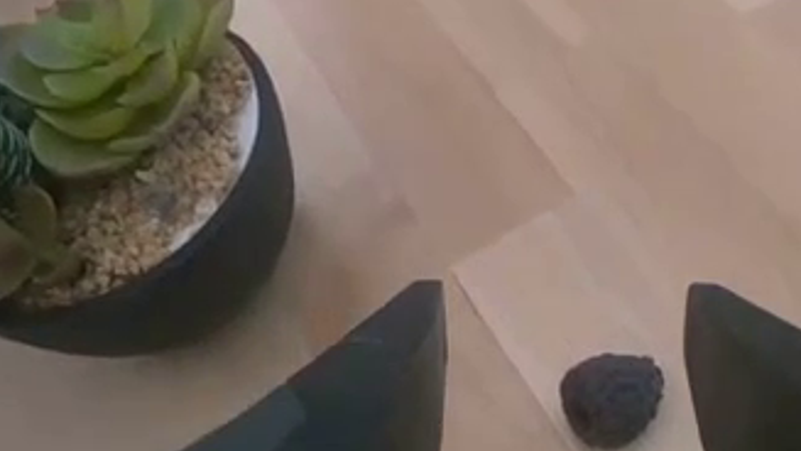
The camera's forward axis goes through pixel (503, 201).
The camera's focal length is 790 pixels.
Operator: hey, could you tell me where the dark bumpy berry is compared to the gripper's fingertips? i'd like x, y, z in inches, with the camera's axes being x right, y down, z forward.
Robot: (0.7, 1.3, 3.6)
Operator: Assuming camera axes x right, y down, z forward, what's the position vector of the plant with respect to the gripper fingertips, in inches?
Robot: (-4.1, -1.1, 3.2)
